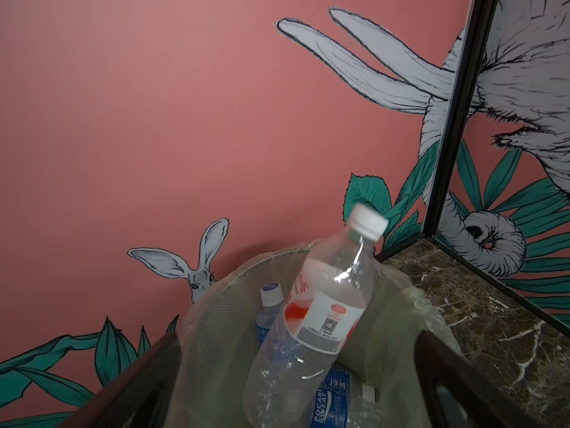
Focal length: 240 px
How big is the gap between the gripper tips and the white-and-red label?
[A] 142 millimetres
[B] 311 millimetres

A

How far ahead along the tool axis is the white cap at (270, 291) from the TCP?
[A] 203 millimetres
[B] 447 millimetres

A

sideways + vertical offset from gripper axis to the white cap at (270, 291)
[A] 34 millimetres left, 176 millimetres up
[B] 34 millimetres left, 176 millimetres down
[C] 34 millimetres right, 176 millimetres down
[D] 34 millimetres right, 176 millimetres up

B

